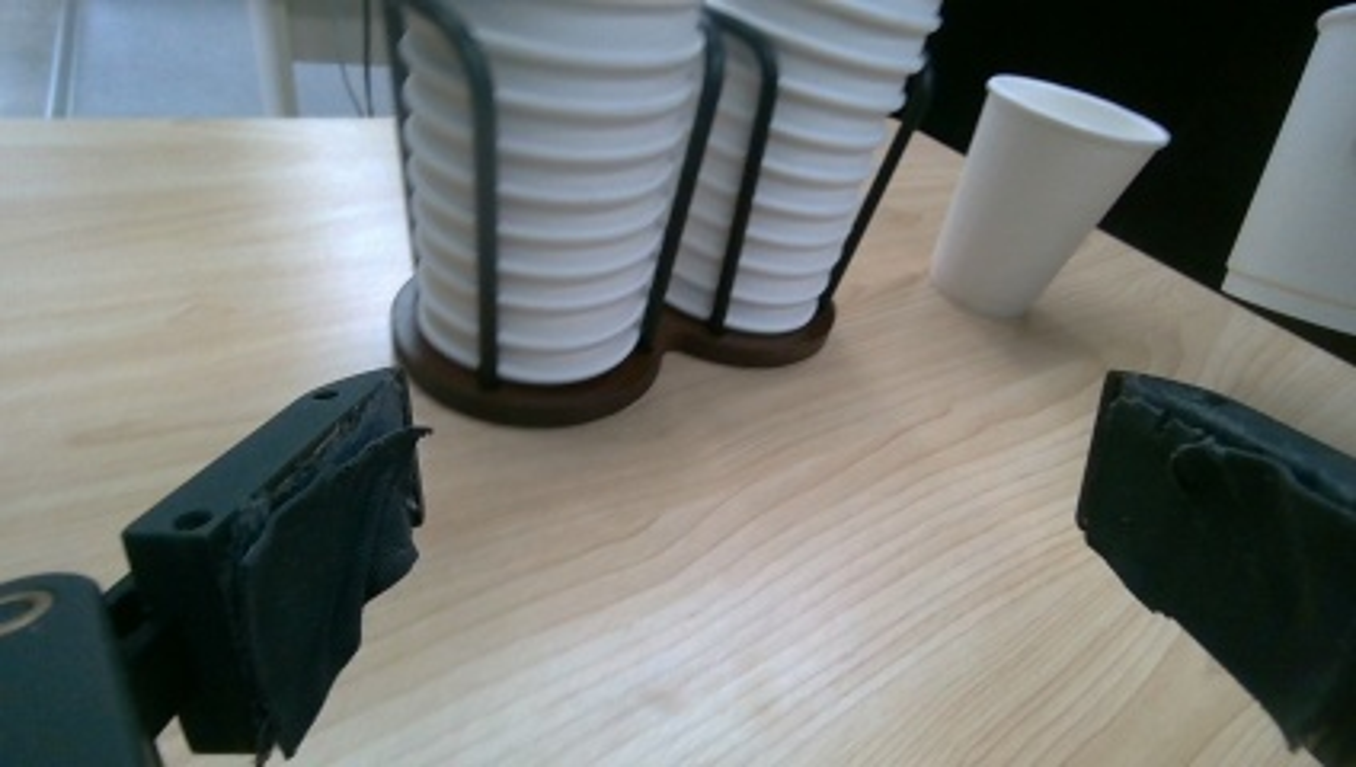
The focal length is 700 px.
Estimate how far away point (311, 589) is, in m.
0.068
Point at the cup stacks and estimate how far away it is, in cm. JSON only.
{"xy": [638, 177], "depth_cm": 21.1}
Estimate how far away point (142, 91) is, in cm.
184.2
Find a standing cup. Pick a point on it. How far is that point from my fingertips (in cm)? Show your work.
Where the fingertips would meet: pixel (736, 429), depth ≈ 11.4 cm
Standing cup: pixel (1031, 193), depth ≈ 34.3 cm
Ahead = object depth - fingertip depth = 34.3 - 11.4 = 22.9 cm
Right of the fingertips ≈ 16.6 cm
Down from the fingertips ≈ -10.2 cm
Total distance = sqrt(ahead^2 + right^2 + down^2) = sqrt(22.9^2 + 16.6^2 + (-10.2)^2) = 30.1 cm
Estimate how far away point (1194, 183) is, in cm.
105.1
